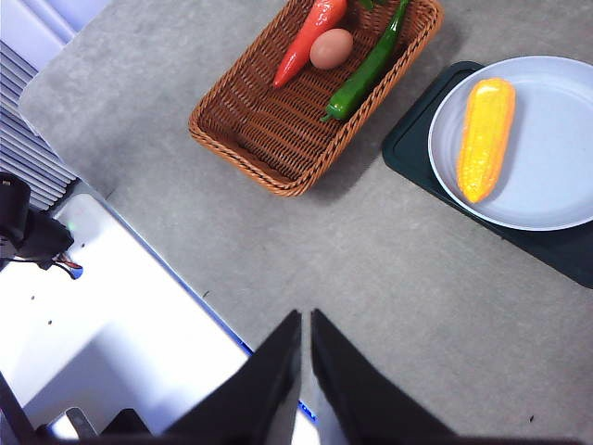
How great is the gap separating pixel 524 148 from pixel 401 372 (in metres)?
0.263

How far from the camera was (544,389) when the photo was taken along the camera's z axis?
36.3cm

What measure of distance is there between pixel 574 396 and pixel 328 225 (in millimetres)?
276

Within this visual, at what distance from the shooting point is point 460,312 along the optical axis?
404 mm

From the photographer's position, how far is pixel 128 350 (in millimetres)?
496

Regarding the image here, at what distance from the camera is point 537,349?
376 mm

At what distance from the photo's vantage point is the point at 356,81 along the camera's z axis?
488 millimetres

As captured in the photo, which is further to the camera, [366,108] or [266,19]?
[266,19]

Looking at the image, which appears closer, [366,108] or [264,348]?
[264,348]

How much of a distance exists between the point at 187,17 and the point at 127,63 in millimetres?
123

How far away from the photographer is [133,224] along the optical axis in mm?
548

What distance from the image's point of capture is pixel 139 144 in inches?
23.74

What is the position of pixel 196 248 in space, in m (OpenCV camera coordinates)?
(-0.131, 0.034, 0.510)

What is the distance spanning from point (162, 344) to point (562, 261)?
0.433 m

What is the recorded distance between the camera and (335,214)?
1.571 feet

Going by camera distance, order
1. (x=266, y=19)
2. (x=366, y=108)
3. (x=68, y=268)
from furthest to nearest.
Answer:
(x=266, y=19)
(x=68, y=268)
(x=366, y=108)

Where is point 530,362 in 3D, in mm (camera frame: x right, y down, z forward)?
(201, 125, 373)

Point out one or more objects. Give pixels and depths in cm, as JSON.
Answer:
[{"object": "green pepper", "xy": [366, 68], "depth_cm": 49.4}]
